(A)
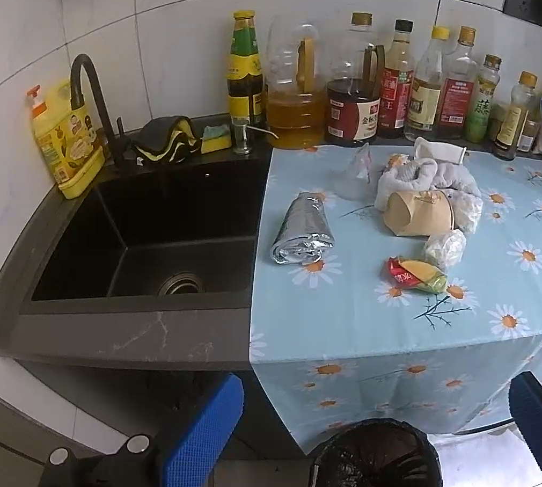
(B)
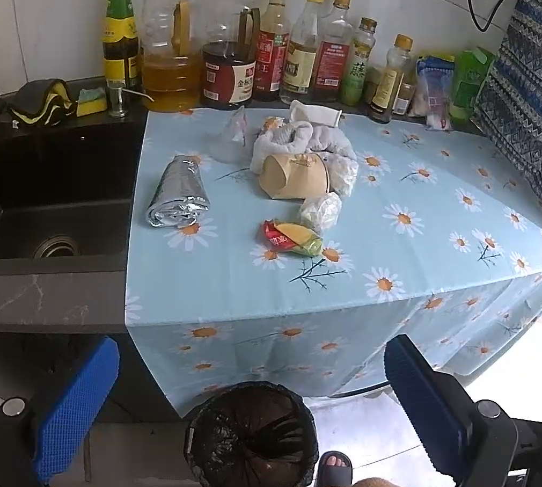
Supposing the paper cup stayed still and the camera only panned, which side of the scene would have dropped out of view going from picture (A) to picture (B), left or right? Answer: left
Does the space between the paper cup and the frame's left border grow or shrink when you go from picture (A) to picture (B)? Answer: shrink
